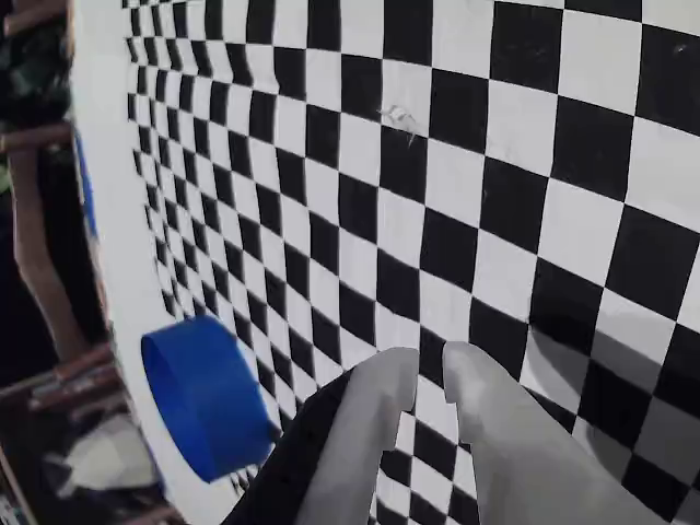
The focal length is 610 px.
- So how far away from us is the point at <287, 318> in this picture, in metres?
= 0.26
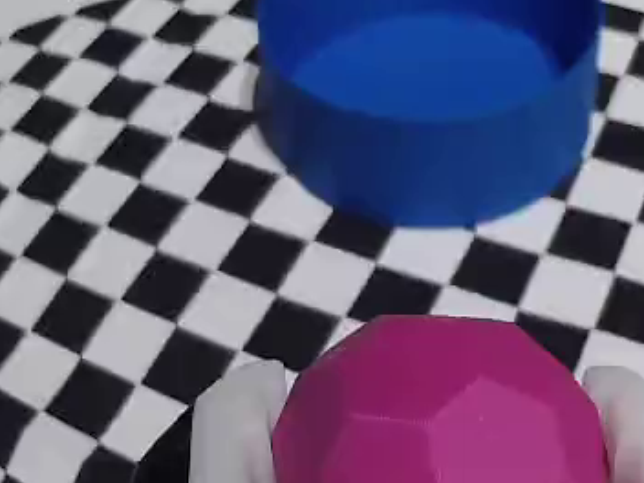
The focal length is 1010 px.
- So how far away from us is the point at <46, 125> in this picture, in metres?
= 0.33
